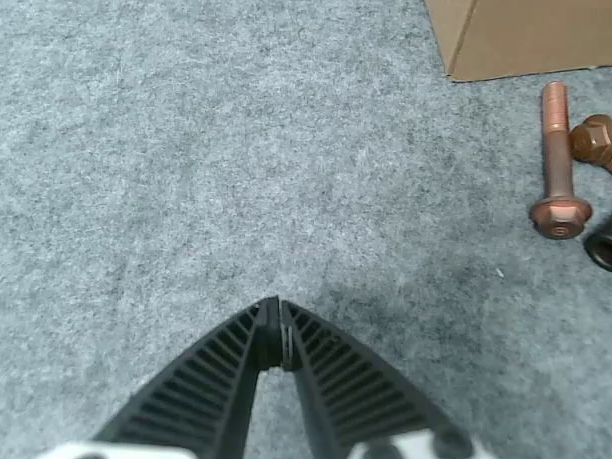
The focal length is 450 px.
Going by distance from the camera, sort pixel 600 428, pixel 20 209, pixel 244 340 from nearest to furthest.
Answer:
pixel 244 340 < pixel 600 428 < pixel 20 209

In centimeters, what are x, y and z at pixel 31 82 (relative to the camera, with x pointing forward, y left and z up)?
(22.5, 13.6, 7.3)

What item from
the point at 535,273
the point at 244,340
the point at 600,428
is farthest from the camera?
the point at 535,273

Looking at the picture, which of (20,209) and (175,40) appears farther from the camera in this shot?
(175,40)

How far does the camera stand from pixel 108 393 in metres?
0.164

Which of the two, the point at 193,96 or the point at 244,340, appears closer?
the point at 244,340

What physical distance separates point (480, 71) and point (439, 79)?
18 millimetres

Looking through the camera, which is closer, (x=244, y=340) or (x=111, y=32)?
(x=244, y=340)

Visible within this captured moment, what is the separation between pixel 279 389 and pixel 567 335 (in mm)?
107

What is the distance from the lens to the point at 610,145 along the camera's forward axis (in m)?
0.179

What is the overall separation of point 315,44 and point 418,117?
0.215ft

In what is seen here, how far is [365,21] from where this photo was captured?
232mm

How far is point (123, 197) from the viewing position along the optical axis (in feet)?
0.643

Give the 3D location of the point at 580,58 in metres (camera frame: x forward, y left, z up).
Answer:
(0.207, -0.126, 0.078)

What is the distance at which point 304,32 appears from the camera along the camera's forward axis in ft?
0.756

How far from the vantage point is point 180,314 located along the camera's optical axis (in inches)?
6.88

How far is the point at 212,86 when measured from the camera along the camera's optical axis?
0.218 metres

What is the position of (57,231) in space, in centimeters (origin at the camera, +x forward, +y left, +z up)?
(19.1, 10.5, -0.1)

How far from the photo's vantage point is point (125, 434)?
0.267ft

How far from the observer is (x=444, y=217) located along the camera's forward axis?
0.186 m

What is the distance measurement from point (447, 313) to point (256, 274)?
7.5cm

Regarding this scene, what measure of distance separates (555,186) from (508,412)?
0.087 meters

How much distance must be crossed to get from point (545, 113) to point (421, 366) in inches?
4.83
